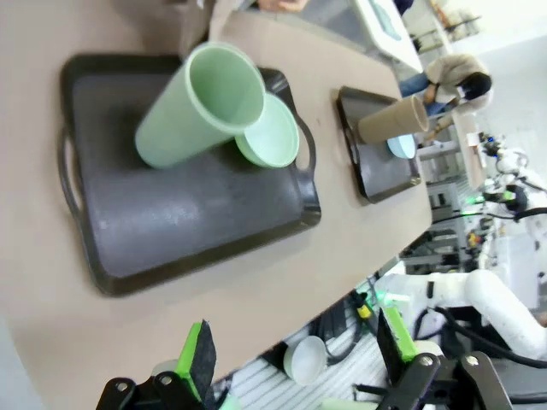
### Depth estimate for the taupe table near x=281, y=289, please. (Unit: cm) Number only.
49.1

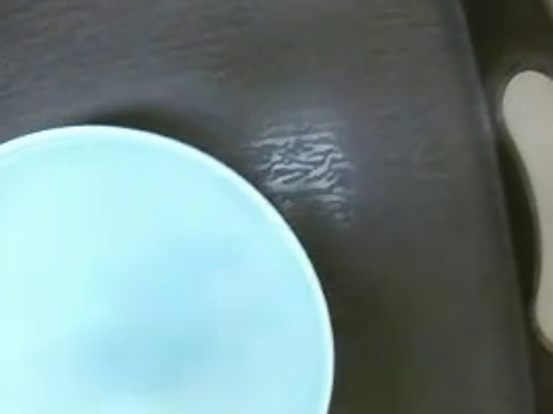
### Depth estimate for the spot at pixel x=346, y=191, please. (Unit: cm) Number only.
22.3

